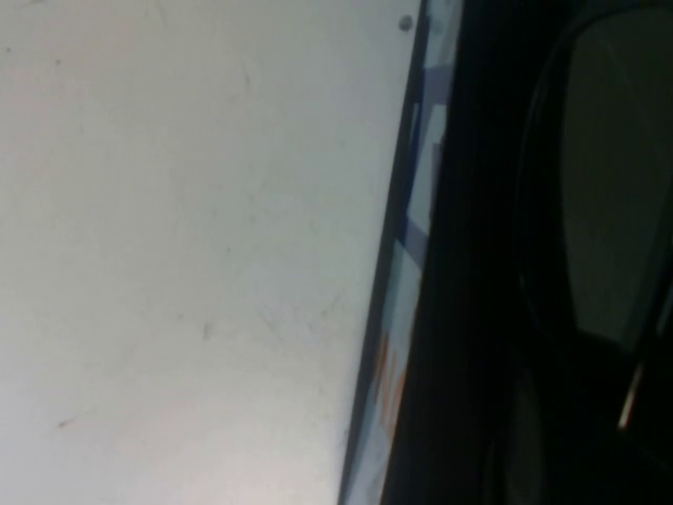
The point at 209,262 is at a depth of 172 millimetres.
The estimated depth of the point at 201,412 from the camera is 181 millimetres.
The point at 195,143 has a depth from the camera of 165 millimetres.
From the viewpoint of this photo, the point at 180,383 is 178 millimetres away.
From the look of it, the point at 63,193 is 163 millimetres from the camera.
The estimated distance from the point at 308,32 to the point at 137,202 is 62 millimetres.
The direct distance between the point at 180,383 and the point at 209,262 works out to 36 millimetres.
